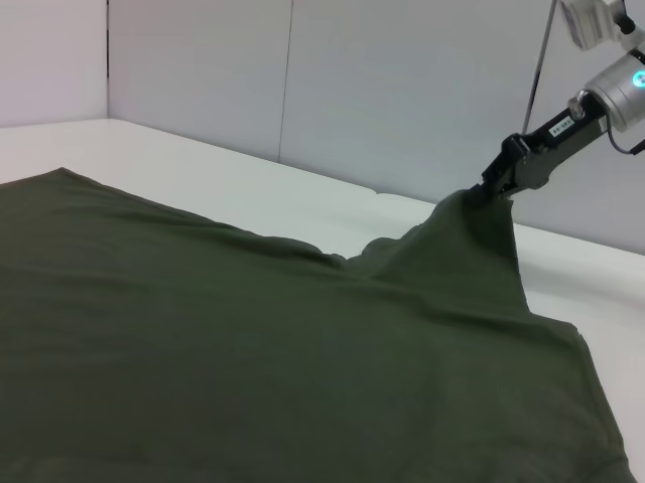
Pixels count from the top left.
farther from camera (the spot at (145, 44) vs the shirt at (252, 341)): the spot at (145, 44)
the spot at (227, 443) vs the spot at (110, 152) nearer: the spot at (227, 443)
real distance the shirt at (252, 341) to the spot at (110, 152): 58 centimeters
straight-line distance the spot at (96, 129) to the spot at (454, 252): 70 centimeters
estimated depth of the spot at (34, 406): 37 centimeters
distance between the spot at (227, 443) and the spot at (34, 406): 12 centimeters
